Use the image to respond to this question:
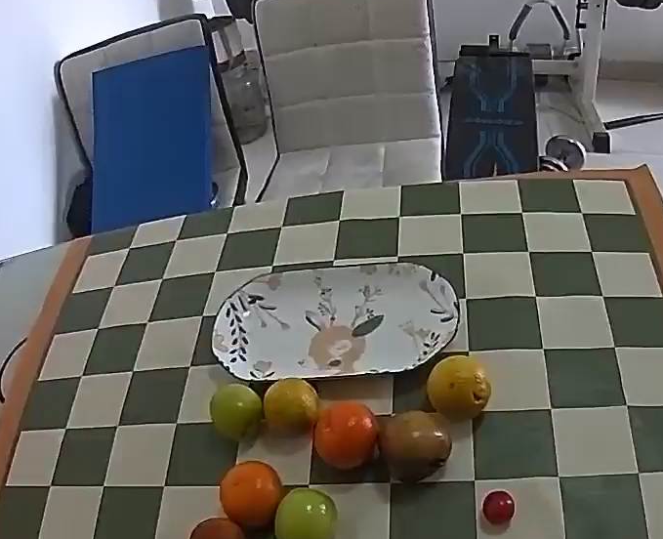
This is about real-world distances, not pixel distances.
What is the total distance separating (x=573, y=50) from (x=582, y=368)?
2020mm

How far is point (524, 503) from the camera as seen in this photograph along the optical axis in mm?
487

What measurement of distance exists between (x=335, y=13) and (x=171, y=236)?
2.319ft

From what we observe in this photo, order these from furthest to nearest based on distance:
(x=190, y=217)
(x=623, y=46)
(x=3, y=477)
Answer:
1. (x=623, y=46)
2. (x=190, y=217)
3. (x=3, y=477)

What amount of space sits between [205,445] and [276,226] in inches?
13.01

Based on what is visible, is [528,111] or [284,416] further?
[528,111]

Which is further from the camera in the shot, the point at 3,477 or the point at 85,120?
the point at 85,120

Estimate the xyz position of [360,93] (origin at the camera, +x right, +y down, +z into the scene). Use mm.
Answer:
(54, -419, 1383)

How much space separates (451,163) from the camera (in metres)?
1.813

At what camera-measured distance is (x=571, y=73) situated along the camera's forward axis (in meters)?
2.237

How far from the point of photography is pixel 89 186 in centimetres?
143.9

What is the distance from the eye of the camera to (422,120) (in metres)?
1.396

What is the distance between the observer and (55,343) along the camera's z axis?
2.517 ft

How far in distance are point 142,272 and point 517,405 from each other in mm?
535

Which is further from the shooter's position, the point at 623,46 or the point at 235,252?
the point at 623,46

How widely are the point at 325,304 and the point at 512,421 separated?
25.3 cm

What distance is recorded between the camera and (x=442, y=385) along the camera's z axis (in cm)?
53.4

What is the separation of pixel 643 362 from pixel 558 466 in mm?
160

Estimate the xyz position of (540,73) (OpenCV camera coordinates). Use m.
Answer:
(0.800, -0.843, 2.292)

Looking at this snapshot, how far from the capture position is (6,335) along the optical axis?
0.811m

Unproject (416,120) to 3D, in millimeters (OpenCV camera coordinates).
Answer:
(187, -359, 1399)

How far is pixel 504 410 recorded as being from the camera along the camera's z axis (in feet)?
1.833

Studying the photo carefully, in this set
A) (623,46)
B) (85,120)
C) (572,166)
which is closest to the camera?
(85,120)
